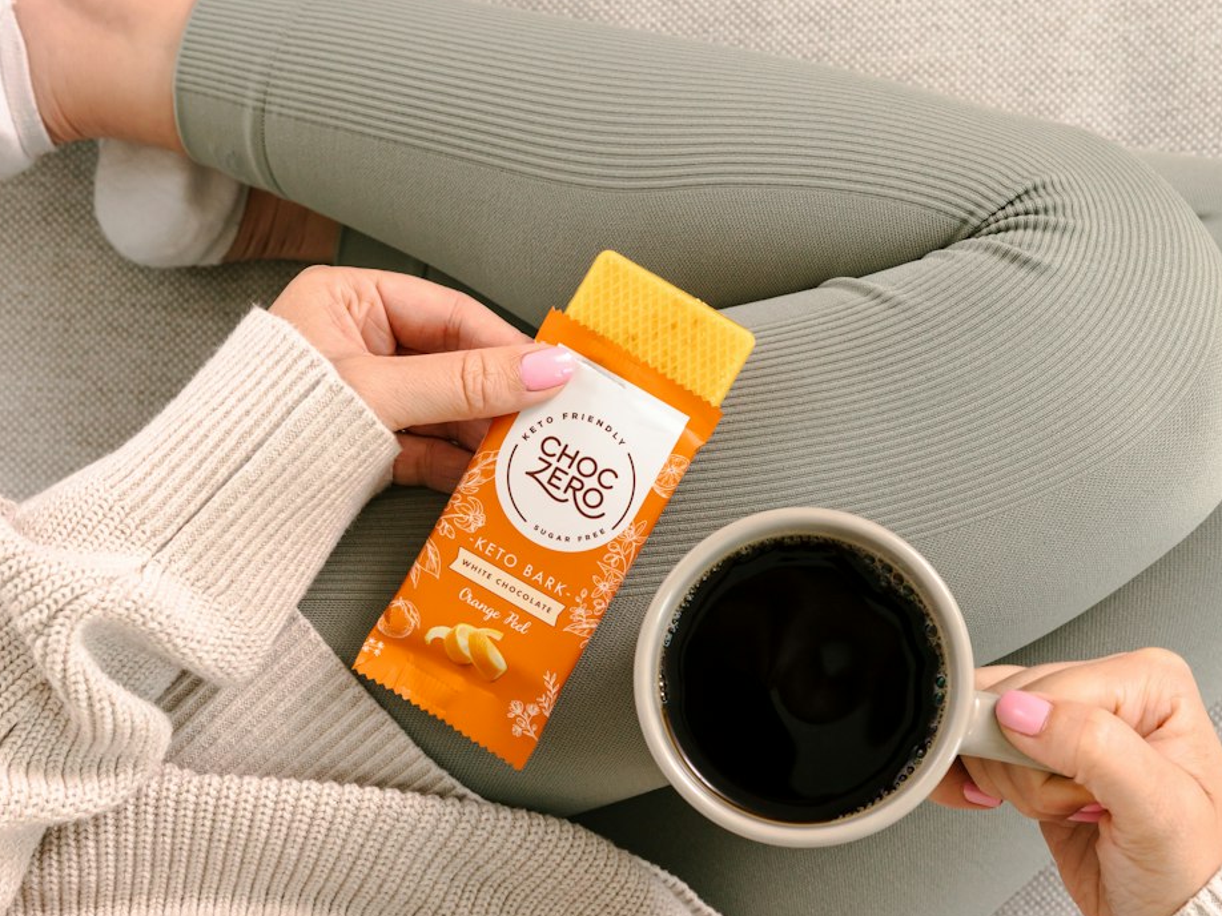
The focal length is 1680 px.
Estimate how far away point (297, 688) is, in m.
0.500
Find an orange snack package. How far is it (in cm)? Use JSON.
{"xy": [557, 511], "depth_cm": 47.7}
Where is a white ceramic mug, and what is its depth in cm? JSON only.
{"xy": [956, 666], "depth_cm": 40.7}
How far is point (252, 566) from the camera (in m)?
0.478
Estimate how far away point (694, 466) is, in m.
0.495
